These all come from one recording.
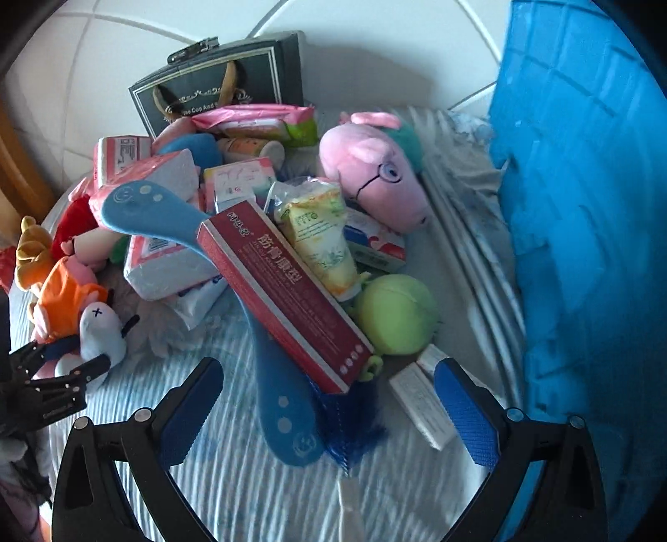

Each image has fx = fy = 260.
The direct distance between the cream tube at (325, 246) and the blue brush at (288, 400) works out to 0.104m.
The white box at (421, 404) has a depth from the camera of 0.171m.
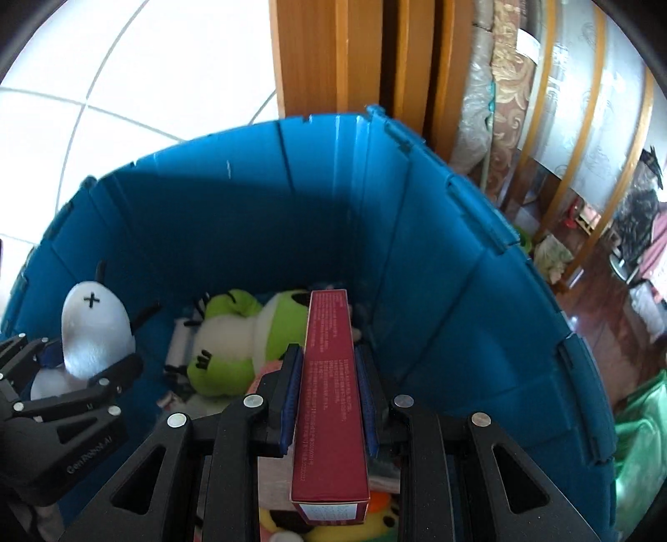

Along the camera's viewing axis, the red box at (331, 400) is 0.091m out.
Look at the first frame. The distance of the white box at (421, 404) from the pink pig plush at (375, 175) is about 0.187m.
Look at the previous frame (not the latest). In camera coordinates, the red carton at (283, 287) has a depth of 0.158m.
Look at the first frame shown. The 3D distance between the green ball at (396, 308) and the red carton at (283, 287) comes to 0.078m.
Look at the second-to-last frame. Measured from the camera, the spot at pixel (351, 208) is 0.220m away.
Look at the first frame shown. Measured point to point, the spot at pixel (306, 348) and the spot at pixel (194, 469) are 0.162m apart.
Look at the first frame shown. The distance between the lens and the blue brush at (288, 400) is 0.157m.
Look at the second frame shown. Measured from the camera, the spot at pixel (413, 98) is 0.463m away.
